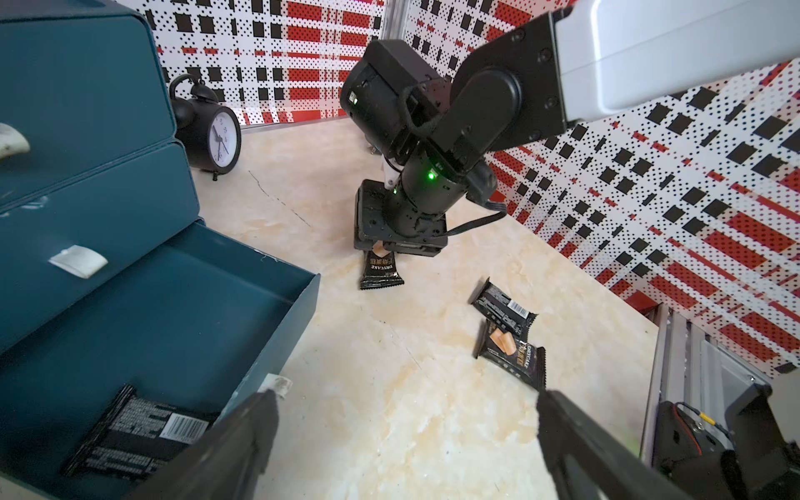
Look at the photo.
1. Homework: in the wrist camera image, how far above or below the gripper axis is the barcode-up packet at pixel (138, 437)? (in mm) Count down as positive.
115
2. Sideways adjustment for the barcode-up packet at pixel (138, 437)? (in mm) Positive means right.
-189
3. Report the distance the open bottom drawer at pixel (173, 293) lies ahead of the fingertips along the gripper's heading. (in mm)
170
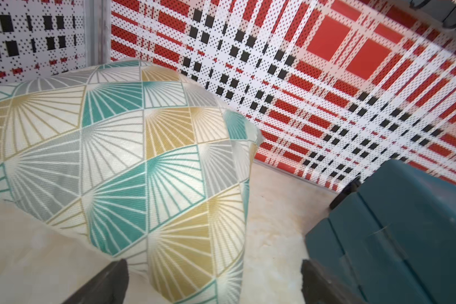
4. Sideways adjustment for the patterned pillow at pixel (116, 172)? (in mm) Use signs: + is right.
-105
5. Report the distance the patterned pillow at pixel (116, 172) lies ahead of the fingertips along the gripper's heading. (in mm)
117
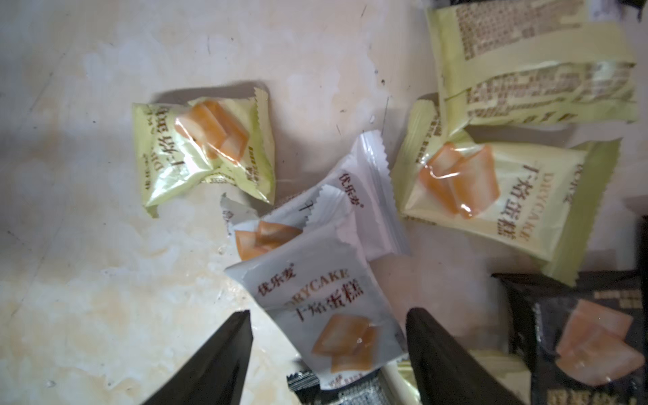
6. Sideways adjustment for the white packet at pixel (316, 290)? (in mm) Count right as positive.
-4
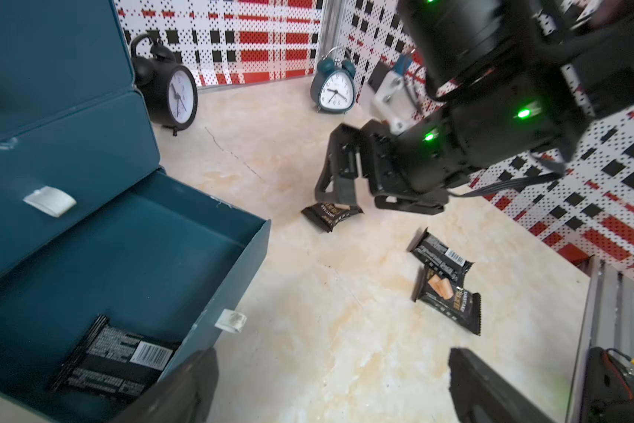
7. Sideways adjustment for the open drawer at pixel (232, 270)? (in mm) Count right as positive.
-83
